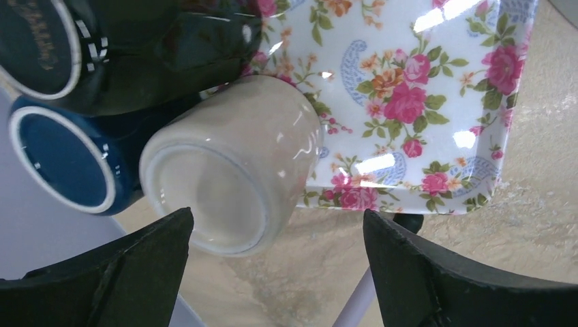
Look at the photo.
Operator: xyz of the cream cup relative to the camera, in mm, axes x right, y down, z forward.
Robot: (-29, 5, 136)
